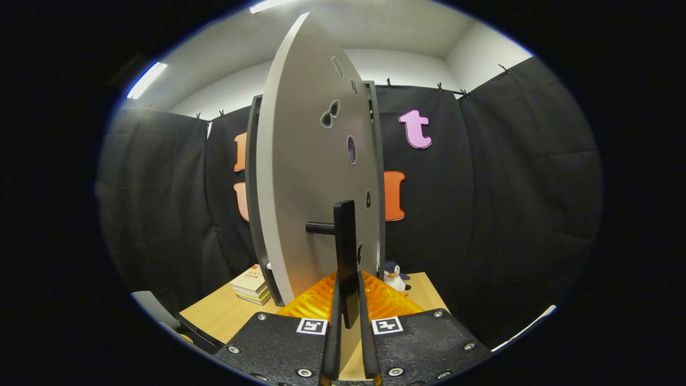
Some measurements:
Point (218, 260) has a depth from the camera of 26 cm.
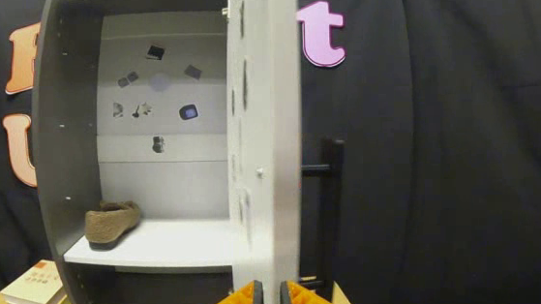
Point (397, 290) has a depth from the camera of 29 cm.
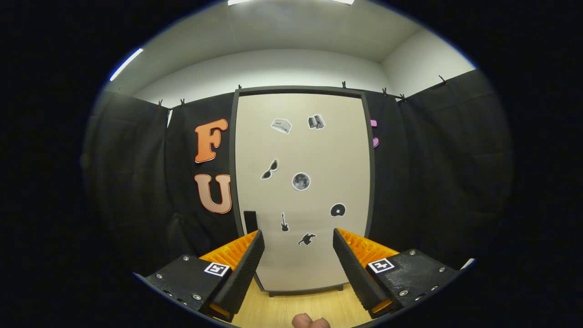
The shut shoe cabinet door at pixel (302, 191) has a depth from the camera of 34 cm.
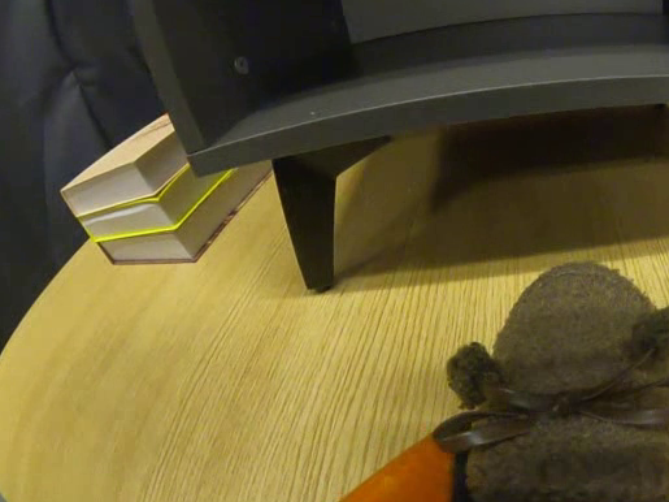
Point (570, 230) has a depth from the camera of 22 cm.
